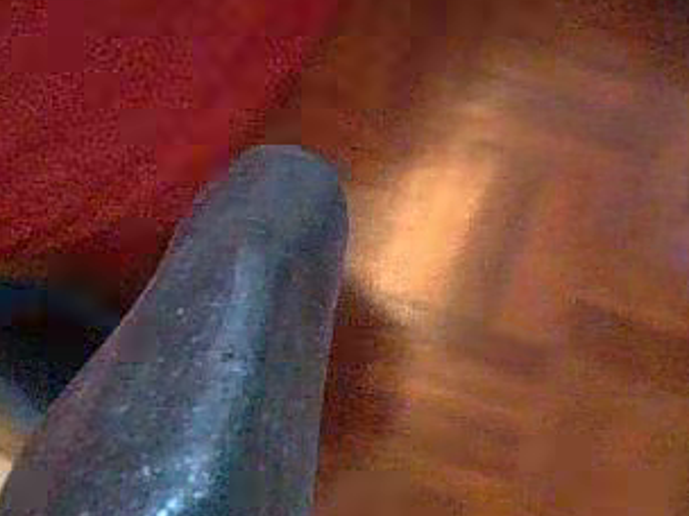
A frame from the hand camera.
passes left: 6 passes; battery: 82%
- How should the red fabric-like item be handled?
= Grip a fold gently
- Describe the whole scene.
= A dark grey, rounded, shiny object reaches up from the lower left. Behind it is a brown wood-like surface with a bright patch of light, and a red, textured area fills the upper left. The picture is blurry and grainy.
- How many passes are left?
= 6 passes
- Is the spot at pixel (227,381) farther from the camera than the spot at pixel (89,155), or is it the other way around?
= spot at pixel (89,155)
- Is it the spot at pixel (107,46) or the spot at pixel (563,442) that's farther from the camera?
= spot at pixel (563,442)
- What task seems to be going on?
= Unclear; perhaps moving over a floor
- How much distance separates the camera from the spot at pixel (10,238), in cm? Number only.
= 50.5
